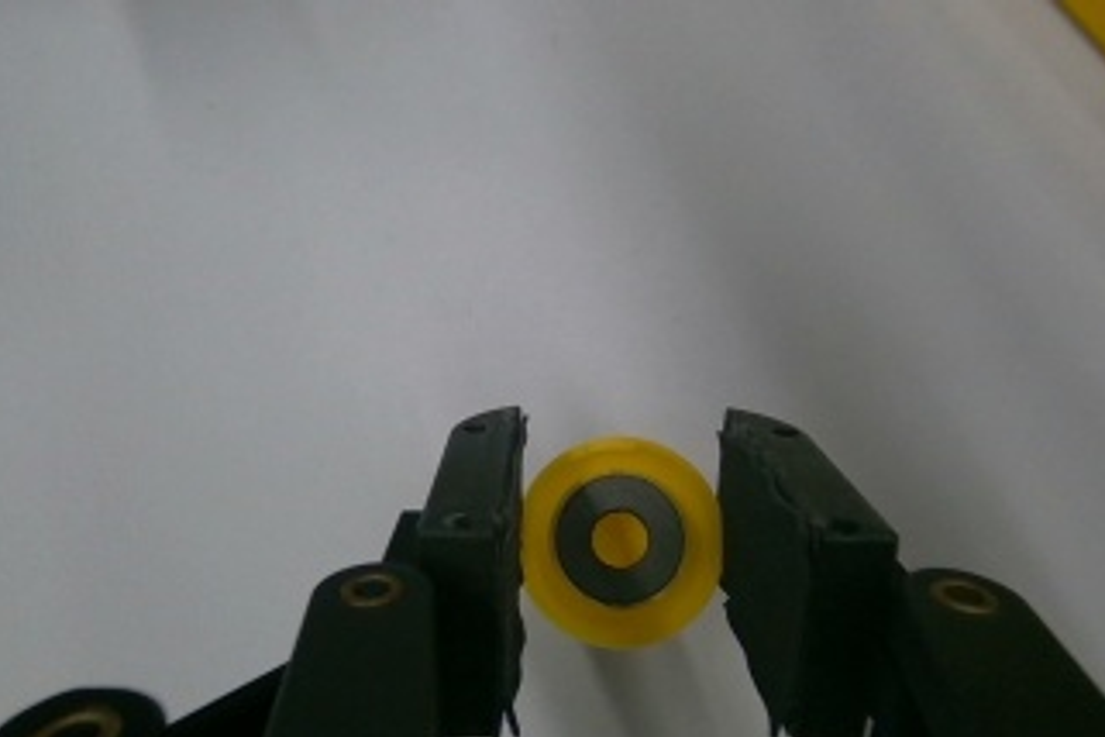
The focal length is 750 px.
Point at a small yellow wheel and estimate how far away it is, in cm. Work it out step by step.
Location: (621, 511)
Edge pixels: (623, 439), (623, 645)
Span in the image = 645 − 439 = 206 px
Physical span ≈ 2.3 cm
Distance = focal length × physical span ÷ span in the image = 750 × 2.3 ÷ 206 = 8.4 cm
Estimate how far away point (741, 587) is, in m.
0.09
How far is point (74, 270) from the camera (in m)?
0.16
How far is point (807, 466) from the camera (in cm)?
8.1
